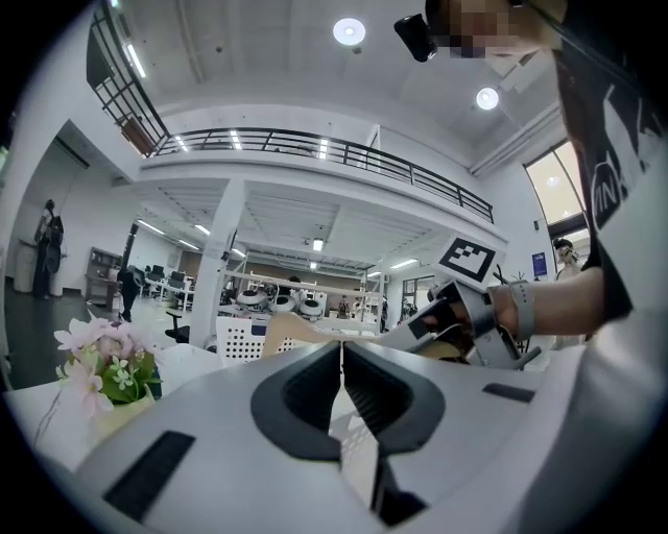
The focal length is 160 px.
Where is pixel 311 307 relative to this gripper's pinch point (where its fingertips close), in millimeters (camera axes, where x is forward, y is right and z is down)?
(1844, -322, 473)

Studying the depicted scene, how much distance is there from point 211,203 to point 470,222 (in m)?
5.32

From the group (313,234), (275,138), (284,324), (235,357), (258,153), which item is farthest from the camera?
(313,234)

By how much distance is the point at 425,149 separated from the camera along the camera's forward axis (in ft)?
10.01

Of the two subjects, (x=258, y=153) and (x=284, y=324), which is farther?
(x=258, y=153)

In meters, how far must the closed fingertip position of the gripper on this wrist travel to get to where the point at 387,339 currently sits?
0.07

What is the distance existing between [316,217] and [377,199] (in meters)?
1.46

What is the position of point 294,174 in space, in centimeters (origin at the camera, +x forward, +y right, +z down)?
(191.8, -55.8, -123.2)

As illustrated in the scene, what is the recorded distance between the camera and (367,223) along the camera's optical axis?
3169 millimetres

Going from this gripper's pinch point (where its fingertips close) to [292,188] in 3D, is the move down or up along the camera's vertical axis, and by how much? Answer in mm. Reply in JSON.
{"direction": "up", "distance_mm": 1091}

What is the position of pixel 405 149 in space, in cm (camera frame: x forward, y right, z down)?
(291.7, 155.8, -262.6)

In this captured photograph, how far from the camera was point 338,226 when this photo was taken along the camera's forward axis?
10.530 feet

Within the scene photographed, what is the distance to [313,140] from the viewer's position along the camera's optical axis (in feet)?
7.98

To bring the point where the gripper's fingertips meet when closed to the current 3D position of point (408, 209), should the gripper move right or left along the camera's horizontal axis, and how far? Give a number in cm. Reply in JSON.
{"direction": "right", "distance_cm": 107.1}

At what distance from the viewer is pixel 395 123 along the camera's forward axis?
8.918 feet

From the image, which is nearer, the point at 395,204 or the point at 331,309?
the point at 395,204

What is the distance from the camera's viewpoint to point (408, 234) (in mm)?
3346

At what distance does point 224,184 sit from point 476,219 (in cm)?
436.9

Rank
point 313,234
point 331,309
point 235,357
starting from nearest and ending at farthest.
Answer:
point 235,357 → point 313,234 → point 331,309

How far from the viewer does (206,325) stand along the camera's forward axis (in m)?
1.41

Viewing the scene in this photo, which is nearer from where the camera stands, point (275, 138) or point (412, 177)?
point (275, 138)

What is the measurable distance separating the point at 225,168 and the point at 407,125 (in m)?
3.77

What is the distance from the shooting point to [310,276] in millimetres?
6942

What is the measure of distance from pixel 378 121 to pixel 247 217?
3734 millimetres

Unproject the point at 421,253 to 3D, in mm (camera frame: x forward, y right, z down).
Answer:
(4479, 2591, -365)

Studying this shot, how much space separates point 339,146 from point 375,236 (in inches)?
82.96

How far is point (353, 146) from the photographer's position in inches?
94.68
